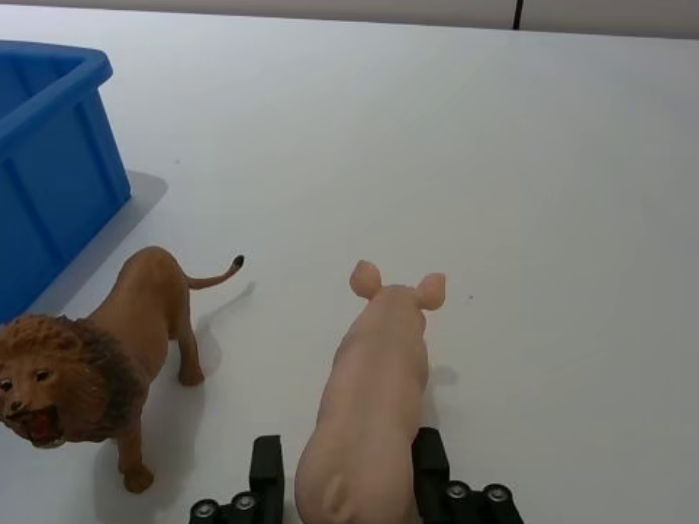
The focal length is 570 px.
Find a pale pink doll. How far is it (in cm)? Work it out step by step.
Position in the image: (371, 394)
Edge pixels: (318, 410), (420, 424)
Apparent span = sqrt((420 - 318)^2 + (424 - 410)^2) = 103 px
Real span ≈ 2.9 cm
Depth = focal length * real span / apparent span = 570 * 2.9 / 103 = 16.0 cm
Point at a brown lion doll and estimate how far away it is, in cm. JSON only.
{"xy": [100, 363], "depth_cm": 14.5}
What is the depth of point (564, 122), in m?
0.328
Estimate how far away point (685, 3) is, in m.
0.388
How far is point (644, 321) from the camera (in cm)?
22.2
